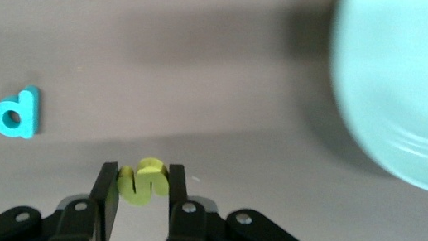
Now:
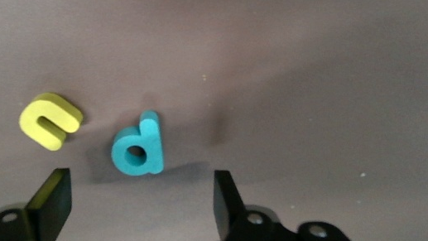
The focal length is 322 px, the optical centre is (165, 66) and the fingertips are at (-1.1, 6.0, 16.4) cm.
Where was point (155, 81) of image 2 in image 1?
[41, 63]
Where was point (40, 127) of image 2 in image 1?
out of view
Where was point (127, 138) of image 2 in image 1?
[6, 103]
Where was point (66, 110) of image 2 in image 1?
out of view
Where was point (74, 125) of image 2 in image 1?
out of view
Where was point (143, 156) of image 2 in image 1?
[17, 121]
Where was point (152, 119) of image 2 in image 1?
[30, 92]
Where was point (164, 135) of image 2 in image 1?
[39, 108]
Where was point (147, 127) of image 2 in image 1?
[25, 98]
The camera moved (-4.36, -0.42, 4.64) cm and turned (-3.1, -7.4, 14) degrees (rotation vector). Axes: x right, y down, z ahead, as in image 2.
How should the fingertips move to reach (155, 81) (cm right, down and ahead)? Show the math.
Match in image 1: (41, 63)
Lens distortion: small
Without the rotation = (41, 63) rotated by (3.1, 7.4, -14) degrees = (87, 70)
Shift in x = 87 − 155 = -68 px
Pixels from centre = 87 − 165 = -78 px
Depth = (focal length × move right − pixels from centre × move ahead) / shift = (322 × (-4.36) − (-78) × 4.64) / (-68) = (-1403.92 − (-361.92)) / (-68) = -1042 / (-68) = 15.3 cm
Right of the camera = (x − centre x) × depth / focal length = (155 − 165) × 15.3 / 322 = -0.5 cm
Down from the camera = (y − centre y) × depth / focal length = (81 − 66) × 15.3 / 322 = 0.7 cm
From the fingertips = (right, down, depth) − fingertips = (-0.5, 0.7, 15.3) − (-1.1, 6.0, 16.4) = (0.6, -5.3, -1.1) cm
Would closing now pinch that exact spot? no
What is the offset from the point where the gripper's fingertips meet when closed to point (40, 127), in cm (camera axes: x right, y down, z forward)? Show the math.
Match in image 1: out of view, so can't triangulate
Depth by eye ≈ 14.9 cm
Right of the camera = (x − centre x) × depth / focal length = (40 − 165) × 14.9 / 322 = -5.8 cm
Down from the camera = (y − centre y) × depth / focal length = (127 − 66) × 14.9 / 322 = 2.8 cm
From the fingertips = (right, down, depth) − fingertips = (-5.8, 2.8, 14.9) − (-1.1, 6.0, 16.4) = (-4.7, -3.2, -1.5) cm
Would closing now pinch that exact spot? no
